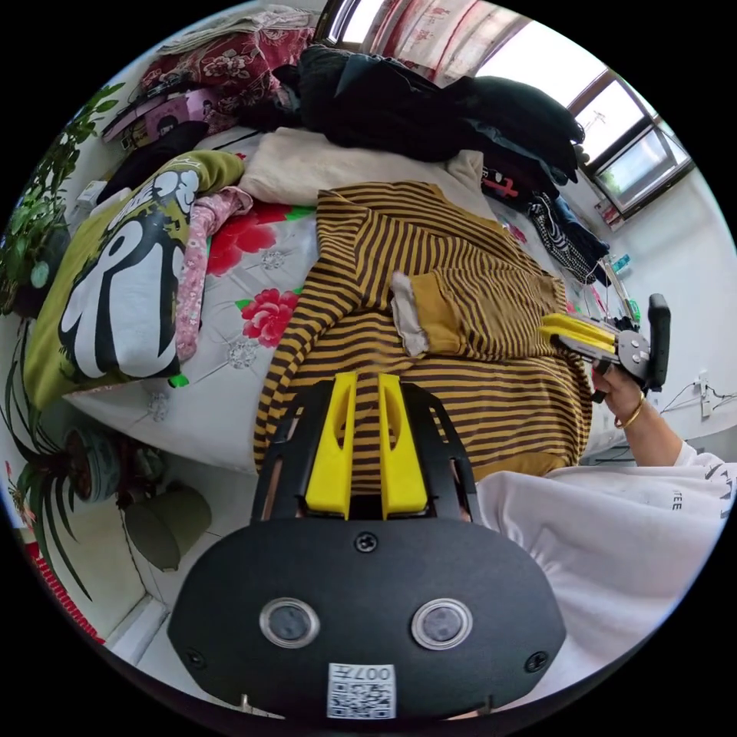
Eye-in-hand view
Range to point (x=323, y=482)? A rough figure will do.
It's 7 cm away.
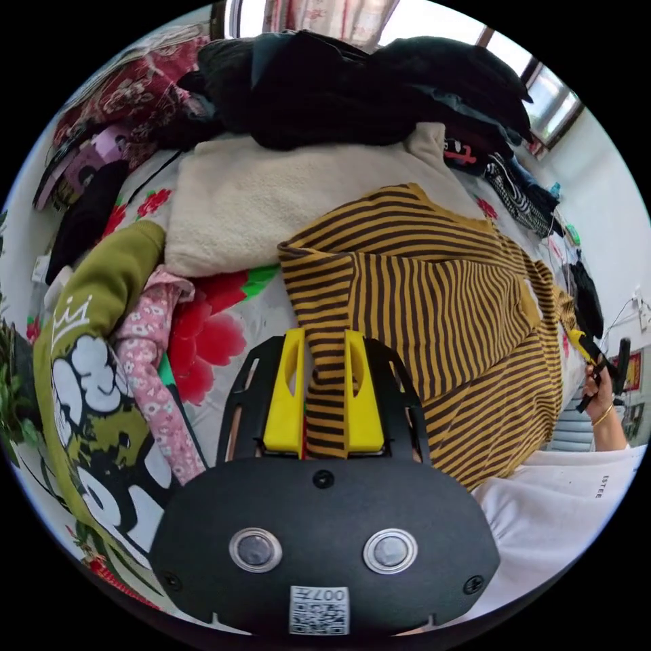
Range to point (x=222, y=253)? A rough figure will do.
It's 17 cm away.
